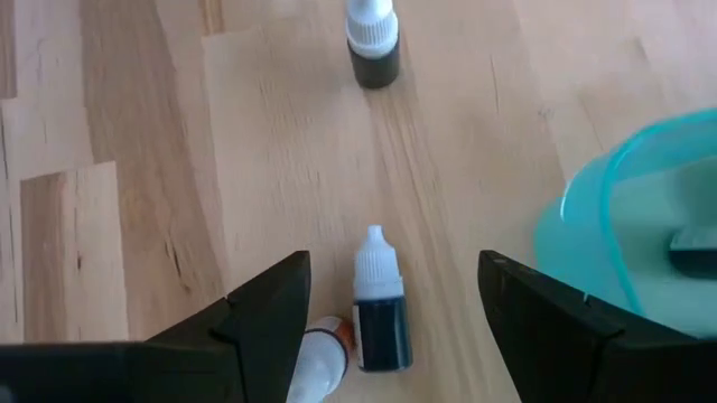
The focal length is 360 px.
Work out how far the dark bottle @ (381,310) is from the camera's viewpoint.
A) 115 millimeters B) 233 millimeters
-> A
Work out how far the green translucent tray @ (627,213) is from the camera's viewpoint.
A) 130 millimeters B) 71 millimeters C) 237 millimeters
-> A
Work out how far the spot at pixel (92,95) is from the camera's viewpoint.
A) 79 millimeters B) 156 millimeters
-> B
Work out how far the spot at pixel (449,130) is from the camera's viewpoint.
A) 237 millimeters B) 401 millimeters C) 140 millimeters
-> C
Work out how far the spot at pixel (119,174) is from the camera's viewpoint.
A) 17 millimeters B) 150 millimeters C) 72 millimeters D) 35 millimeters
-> B
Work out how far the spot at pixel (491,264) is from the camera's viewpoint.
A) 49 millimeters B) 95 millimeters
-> B
